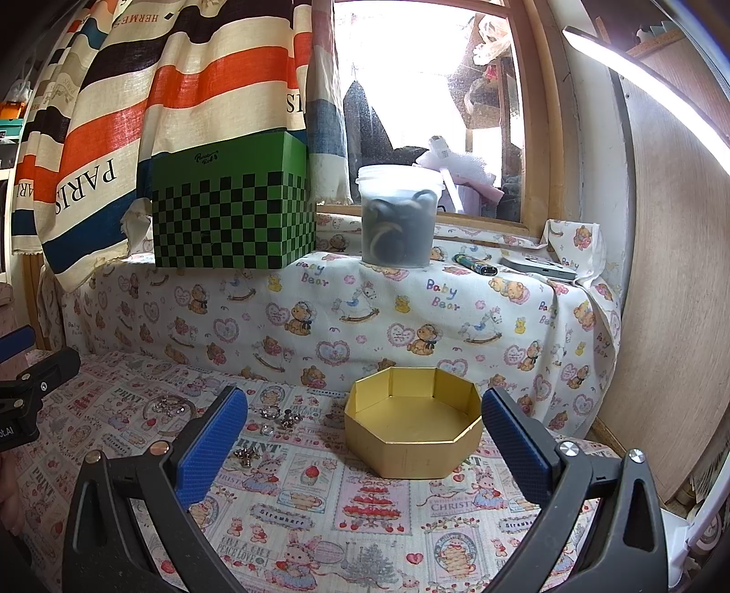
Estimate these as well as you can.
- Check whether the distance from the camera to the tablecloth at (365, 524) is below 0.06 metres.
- No
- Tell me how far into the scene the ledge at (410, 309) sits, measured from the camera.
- 0.275 metres
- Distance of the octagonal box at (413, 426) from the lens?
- 0.251 metres
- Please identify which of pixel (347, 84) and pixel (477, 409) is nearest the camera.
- Pixel (477, 409)
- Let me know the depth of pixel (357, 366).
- 0.302 metres
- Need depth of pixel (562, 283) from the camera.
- 0.268 metres
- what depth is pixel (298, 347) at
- 0.298 metres
